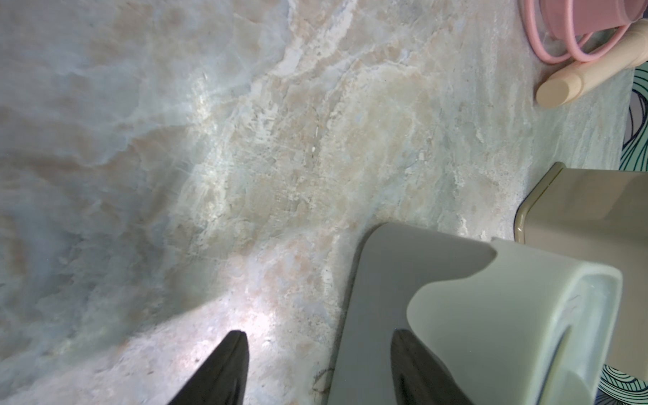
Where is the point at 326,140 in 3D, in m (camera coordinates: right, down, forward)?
(0.001, -0.031, 0.129)

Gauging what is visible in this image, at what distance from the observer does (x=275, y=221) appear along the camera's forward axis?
0.392 feet

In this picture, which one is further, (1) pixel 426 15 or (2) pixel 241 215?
(1) pixel 426 15

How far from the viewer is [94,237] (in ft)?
0.277

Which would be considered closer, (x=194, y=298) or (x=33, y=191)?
(x=33, y=191)

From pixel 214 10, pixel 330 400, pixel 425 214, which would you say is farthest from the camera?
pixel 425 214

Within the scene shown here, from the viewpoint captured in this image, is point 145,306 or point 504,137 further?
point 504,137

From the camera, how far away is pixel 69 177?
79mm

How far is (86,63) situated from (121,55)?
0.010 metres

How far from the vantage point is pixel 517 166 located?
0.245 m

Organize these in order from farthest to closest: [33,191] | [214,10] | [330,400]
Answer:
[330,400]
[214,10]
[33,191]

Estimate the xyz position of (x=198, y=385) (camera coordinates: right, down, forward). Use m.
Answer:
(-0.035, 0.048, 0.066)

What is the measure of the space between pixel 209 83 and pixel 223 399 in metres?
0.106

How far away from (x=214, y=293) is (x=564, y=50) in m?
0.377

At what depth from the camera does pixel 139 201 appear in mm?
90

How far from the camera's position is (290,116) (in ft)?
0.382

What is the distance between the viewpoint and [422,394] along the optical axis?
0.069m

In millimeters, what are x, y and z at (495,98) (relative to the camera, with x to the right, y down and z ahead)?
(144, -82, 208)

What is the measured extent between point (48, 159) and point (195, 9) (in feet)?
0.232

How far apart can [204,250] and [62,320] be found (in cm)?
5.0

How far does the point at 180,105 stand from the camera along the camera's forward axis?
0.093 meters

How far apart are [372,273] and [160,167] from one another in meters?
0.114

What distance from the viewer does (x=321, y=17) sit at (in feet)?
0.389
